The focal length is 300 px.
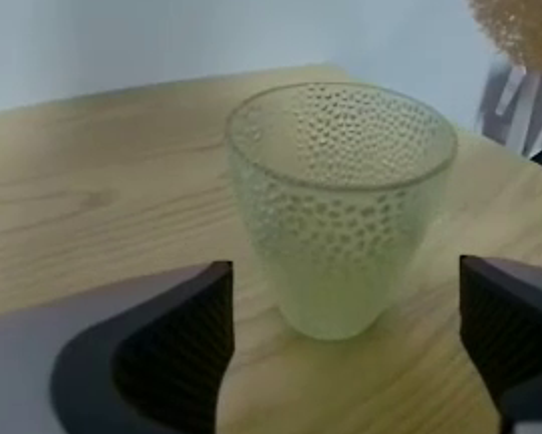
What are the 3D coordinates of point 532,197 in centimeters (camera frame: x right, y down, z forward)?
(20.5, 0.0, 19.0)

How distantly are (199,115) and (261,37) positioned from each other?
0.646ft

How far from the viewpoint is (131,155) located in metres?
0.27

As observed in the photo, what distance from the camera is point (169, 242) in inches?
7.79

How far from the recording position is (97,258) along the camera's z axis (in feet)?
0.62

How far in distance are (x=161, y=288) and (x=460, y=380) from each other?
12.6 centimetres

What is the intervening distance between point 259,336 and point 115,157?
20.9cm

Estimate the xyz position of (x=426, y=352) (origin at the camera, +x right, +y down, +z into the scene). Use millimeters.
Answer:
(67, 67, 132)

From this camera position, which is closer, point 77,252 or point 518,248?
point 518,248

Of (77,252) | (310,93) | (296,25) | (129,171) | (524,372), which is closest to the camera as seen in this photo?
(524,372)

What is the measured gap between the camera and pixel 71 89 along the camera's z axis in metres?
0.38

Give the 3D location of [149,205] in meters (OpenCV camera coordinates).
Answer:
(-0.087, -0.005, 0.224)

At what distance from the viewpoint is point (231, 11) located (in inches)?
14.92

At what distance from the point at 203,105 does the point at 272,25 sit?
19.0 cm

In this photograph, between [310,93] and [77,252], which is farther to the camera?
[77,252]

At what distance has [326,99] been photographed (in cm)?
11.7

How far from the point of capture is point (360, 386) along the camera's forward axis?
128mm

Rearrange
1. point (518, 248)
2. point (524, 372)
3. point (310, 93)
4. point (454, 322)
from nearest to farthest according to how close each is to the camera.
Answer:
point (524, 372), point (310, 93), point (454, 322), point (518, 248)

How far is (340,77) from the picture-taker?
1.398 feet

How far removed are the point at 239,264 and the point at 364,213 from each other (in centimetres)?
11.9

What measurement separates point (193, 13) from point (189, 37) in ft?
0.12

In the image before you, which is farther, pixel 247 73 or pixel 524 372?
pixel 247 73

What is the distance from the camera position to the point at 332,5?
41.3 centimetres
